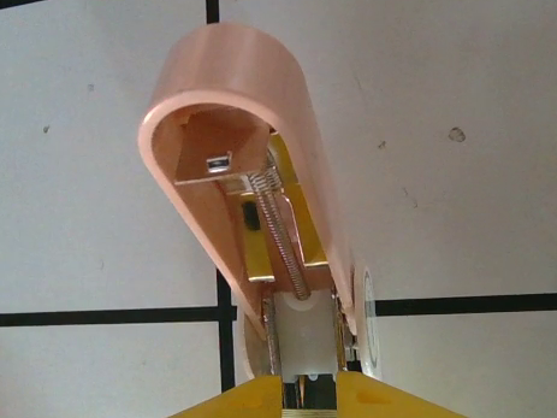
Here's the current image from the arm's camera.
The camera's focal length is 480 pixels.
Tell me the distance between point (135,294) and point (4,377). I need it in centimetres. approx. 5.1 centimetres
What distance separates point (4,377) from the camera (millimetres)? approx. 143 millimetres
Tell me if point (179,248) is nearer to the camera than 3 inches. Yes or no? no
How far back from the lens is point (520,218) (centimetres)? approx. 11.0 centimetres
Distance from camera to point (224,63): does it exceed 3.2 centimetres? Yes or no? yes
